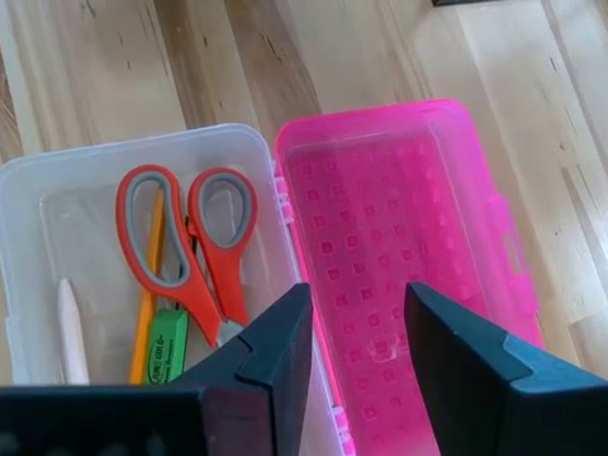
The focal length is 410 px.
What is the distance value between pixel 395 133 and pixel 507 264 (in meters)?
0.11

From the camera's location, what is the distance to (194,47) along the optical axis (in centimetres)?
27.4

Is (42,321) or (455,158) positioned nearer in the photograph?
(42,321)

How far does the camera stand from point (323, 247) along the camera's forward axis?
0.848 feet

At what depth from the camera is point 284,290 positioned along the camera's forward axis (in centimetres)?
24.2

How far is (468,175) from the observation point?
27.4 cm

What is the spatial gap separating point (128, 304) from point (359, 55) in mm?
227

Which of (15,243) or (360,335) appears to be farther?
(360,335)

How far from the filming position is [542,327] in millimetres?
288

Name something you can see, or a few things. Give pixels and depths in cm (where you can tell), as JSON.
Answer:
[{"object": "red-handled scissors", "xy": [186, 247], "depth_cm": 22.5}, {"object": "thin orange pencil", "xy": [147, 310], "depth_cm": 22.1}, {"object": "clear plastic pencil case", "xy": [39, 217]}, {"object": "slim white stick", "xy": [70, 332], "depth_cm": 22.1}]

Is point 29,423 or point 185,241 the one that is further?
point 185,241

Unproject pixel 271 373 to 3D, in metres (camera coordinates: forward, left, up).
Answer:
(0.062, 0.005, -0.022)

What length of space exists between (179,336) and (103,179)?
0.316 feet

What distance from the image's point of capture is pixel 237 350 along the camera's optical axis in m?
0.07

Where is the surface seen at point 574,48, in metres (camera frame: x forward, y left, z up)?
(0.347, -0.237, 0.157)

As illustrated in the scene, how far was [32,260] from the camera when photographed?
0.21 meters

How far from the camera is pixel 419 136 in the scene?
28.7 centimetres

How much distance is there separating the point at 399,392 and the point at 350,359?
38 mm
